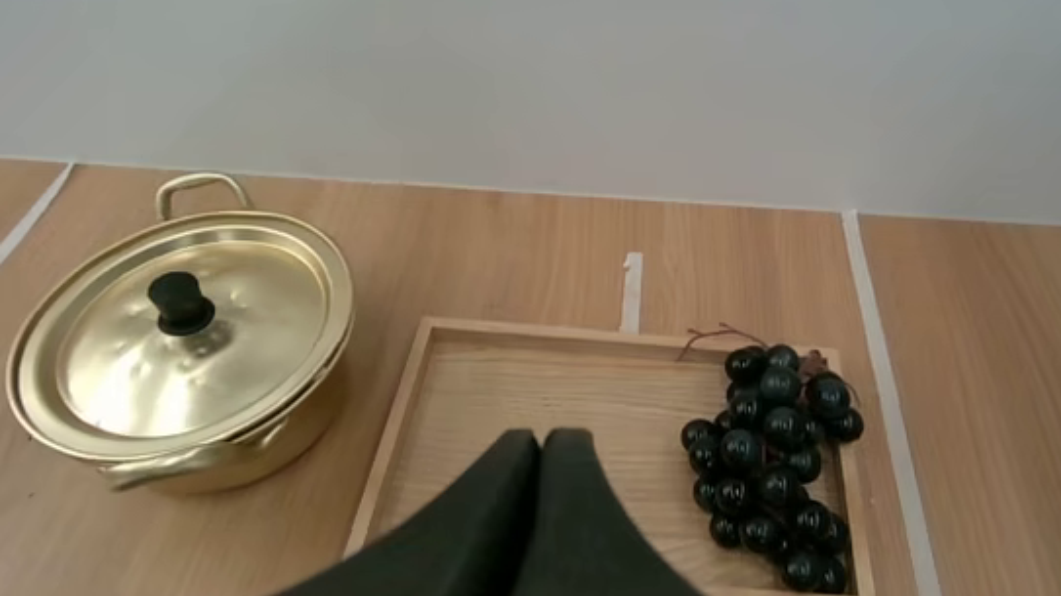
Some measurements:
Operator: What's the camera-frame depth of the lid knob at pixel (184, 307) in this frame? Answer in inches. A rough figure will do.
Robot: 15
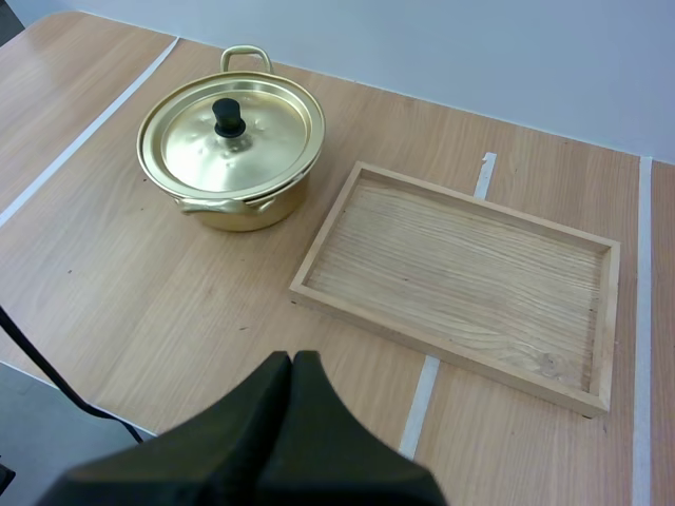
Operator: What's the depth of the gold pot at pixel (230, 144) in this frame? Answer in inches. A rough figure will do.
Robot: 14
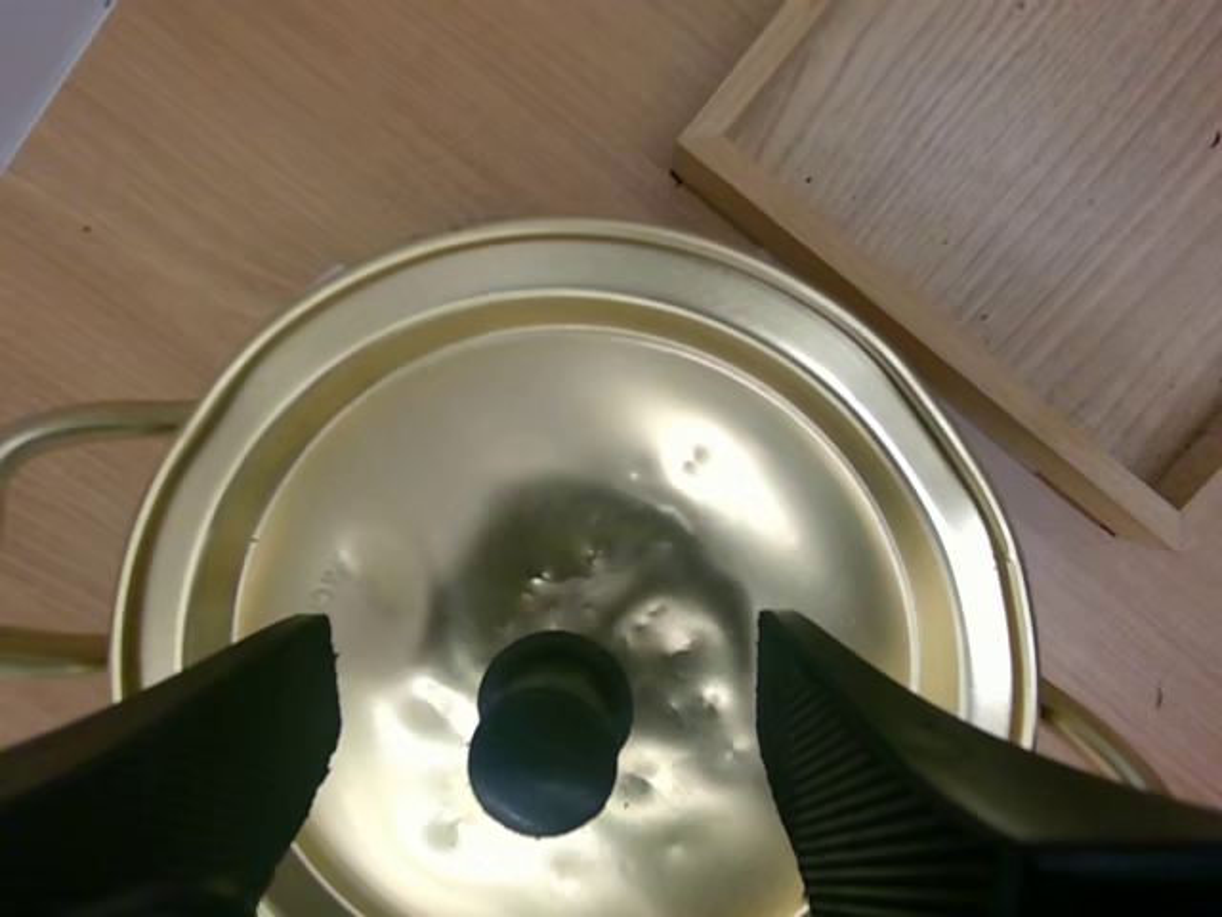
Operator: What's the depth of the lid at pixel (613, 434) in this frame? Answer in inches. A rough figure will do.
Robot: 5
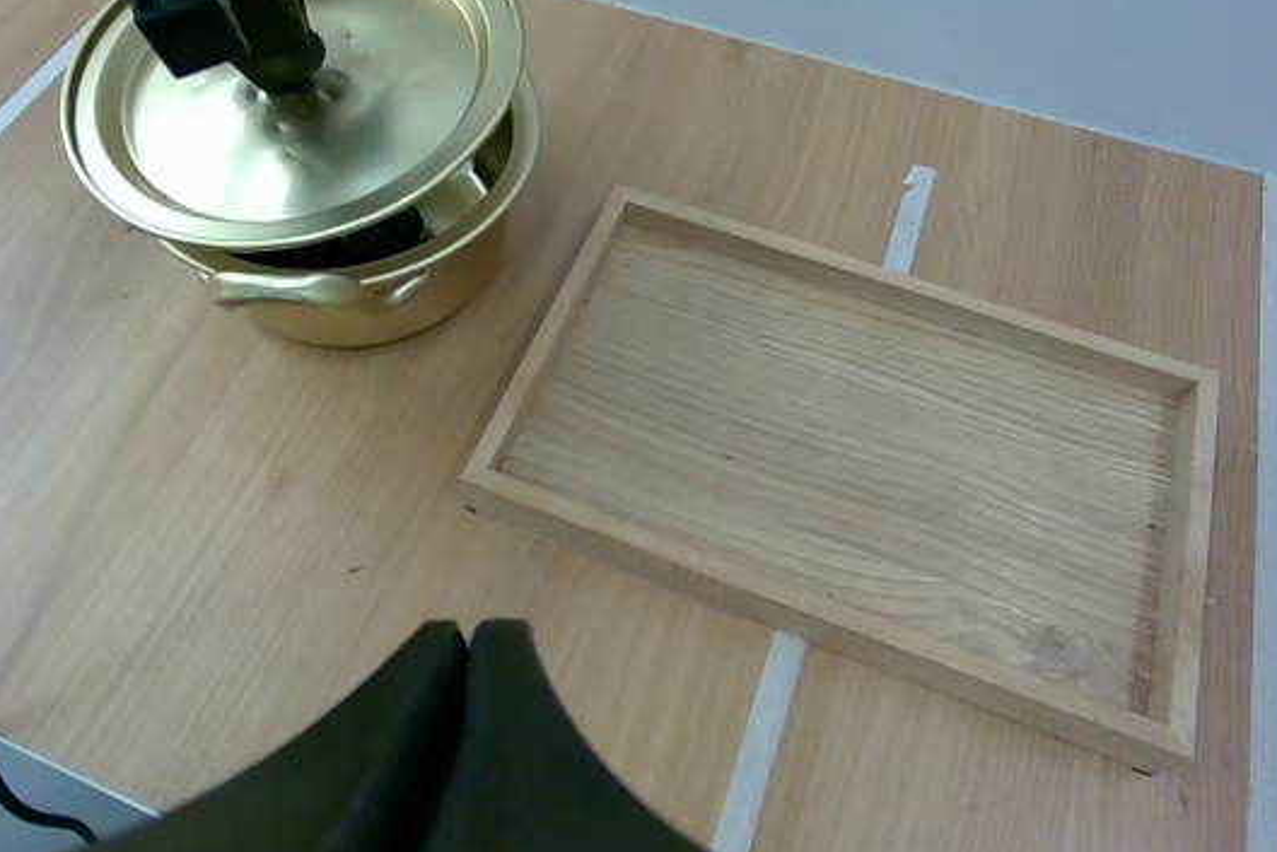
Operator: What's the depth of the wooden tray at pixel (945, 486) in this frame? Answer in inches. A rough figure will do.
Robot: 14
